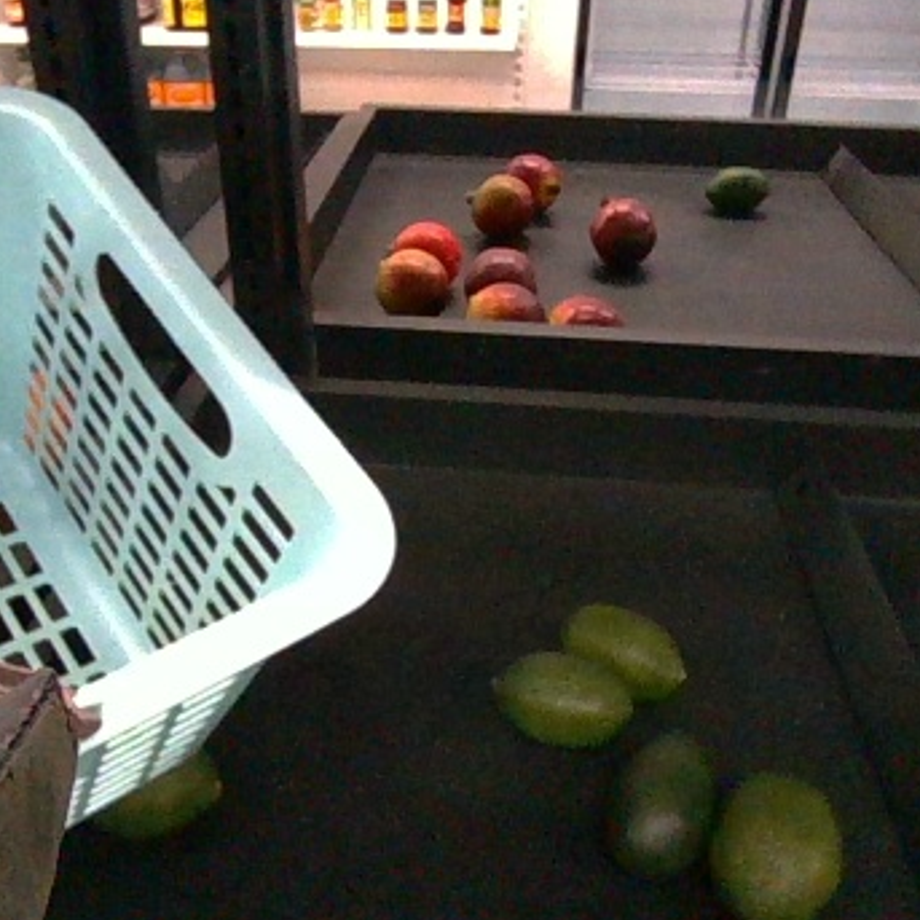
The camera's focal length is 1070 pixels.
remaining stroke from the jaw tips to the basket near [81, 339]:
35.5 centimeters
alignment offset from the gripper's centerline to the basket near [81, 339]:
14.9 centimeters left and 11.9 centimeters down
